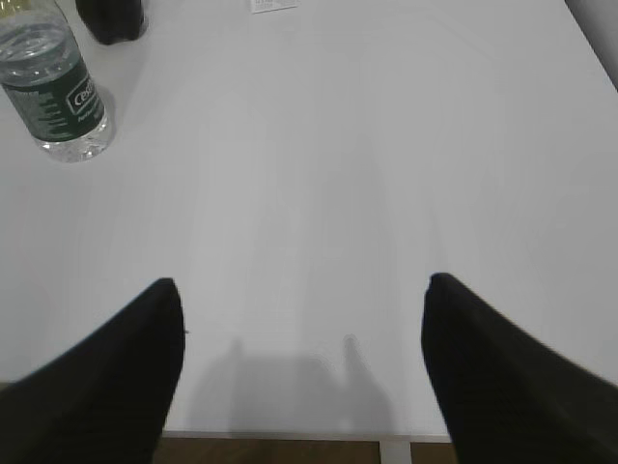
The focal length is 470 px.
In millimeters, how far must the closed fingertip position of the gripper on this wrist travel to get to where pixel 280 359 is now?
154

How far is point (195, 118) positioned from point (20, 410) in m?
0.329

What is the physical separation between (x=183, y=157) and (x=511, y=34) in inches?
12.24

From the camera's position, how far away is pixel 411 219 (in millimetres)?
317

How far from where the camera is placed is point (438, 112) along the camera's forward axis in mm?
375

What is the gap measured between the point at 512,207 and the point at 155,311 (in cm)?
27.9

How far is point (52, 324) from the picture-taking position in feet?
0.908

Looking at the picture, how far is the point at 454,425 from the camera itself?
10.5 centimetres

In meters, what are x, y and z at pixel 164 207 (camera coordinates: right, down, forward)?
(-0.100, -0.005, 0.325)

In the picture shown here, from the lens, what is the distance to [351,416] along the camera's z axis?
24.7 centimetres

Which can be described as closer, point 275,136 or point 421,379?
point 421,379

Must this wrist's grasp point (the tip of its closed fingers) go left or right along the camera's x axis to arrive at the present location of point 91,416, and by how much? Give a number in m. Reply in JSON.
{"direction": "left", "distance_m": 0.032}

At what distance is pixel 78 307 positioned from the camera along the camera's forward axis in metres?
0.282

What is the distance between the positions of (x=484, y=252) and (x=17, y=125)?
359mm

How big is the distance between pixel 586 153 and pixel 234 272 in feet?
0.875

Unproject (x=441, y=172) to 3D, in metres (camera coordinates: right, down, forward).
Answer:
(0.093, -0.030, 0.339)

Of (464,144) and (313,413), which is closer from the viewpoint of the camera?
(313,413)

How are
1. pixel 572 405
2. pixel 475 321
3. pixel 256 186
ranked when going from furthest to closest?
pixel 256 186
pixel 475 321
pixel 572 405

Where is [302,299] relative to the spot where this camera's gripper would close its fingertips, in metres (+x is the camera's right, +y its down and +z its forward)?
(-0.004, 0.025, 0.163)

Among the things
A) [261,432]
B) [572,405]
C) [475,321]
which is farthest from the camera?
[261,432]

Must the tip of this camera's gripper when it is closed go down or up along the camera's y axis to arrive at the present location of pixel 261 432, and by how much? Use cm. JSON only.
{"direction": "down", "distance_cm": 8.6}

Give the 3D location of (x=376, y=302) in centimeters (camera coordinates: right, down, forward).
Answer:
(3.9, 5.2, 28.3)

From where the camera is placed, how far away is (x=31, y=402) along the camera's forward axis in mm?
69

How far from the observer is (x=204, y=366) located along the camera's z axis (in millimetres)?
262

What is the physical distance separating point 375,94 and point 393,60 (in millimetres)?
47

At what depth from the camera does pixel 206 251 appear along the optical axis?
304 millimetres

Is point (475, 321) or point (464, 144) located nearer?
point (475, 321)
